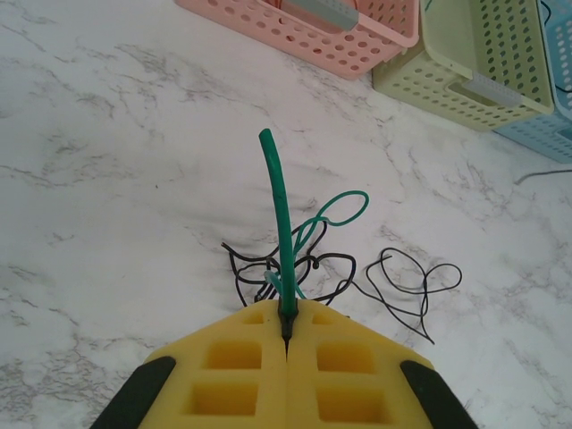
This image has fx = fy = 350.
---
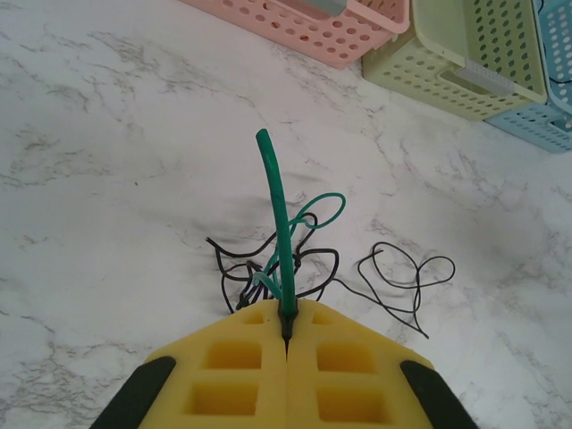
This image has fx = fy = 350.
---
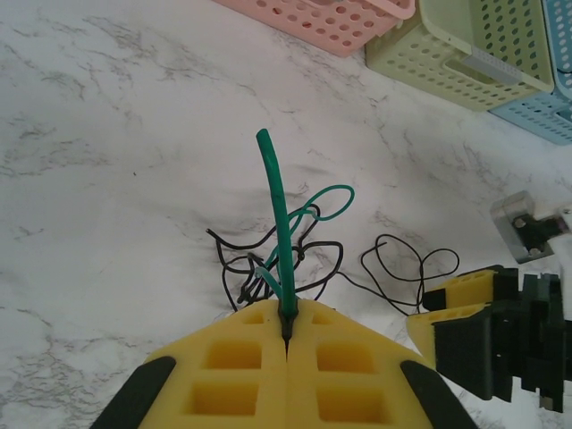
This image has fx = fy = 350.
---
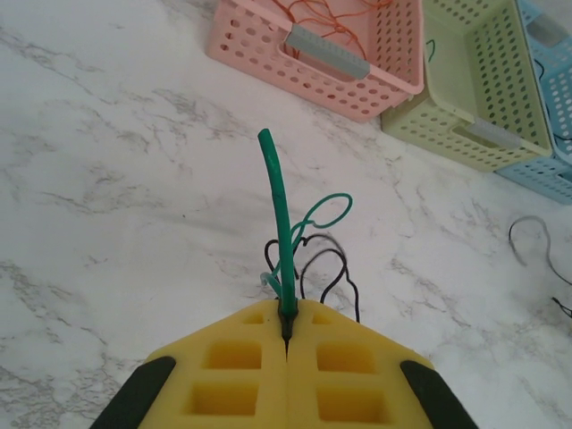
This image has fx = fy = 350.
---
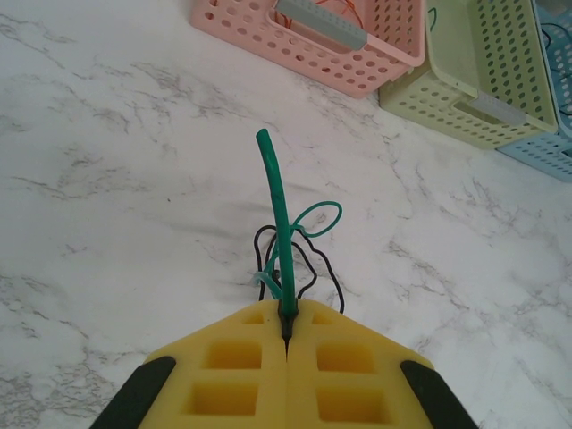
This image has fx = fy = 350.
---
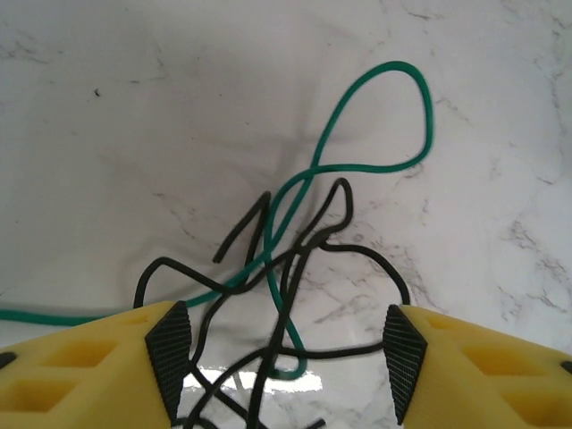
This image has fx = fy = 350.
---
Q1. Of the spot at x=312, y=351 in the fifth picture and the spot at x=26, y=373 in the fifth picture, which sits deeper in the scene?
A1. The spot at x=26, y=373 in the fifth picture.

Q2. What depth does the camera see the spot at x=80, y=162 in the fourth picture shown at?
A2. 10.1 in.

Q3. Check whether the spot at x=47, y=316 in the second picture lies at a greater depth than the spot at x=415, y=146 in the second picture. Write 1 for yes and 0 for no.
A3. 0

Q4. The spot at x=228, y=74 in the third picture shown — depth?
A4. 11.4 in.

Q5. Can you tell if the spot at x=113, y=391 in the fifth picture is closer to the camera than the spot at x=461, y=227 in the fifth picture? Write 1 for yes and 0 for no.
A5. 1

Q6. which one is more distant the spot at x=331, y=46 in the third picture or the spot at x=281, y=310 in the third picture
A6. The spot at x=331, y=46 in the third picture.

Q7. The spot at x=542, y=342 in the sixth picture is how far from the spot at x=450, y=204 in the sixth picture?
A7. 4.9 in.

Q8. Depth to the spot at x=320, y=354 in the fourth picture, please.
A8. 2.8 in.

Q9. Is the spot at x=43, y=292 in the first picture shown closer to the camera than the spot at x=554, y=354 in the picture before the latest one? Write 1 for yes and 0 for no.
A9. 1

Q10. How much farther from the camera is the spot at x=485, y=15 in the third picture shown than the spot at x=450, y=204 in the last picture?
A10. 11.2 in.

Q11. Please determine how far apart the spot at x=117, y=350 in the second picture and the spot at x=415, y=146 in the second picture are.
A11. 13.8 in.

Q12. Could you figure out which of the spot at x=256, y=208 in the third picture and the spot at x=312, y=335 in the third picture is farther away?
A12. The spot at x=256, y=208 in the third picture.

